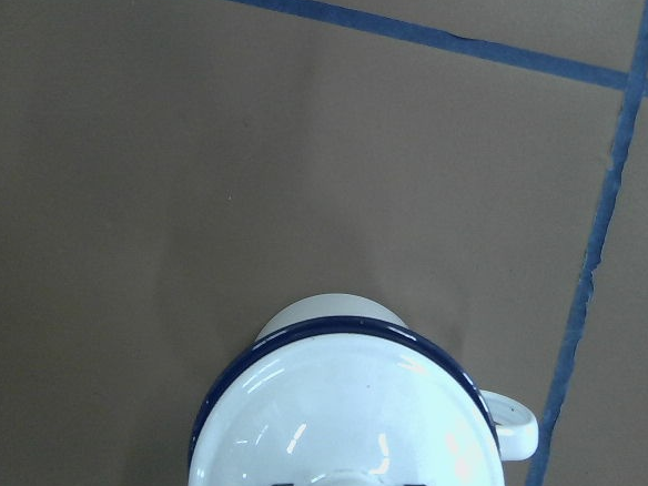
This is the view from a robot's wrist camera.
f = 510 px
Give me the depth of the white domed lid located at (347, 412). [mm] 159 mm
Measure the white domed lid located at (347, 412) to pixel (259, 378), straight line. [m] 0.031 m
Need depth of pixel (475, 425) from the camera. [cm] 17.0 cm
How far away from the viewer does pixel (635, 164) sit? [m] 0.276 m
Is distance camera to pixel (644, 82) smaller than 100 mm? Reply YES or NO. NO
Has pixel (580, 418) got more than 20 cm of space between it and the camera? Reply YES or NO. YES
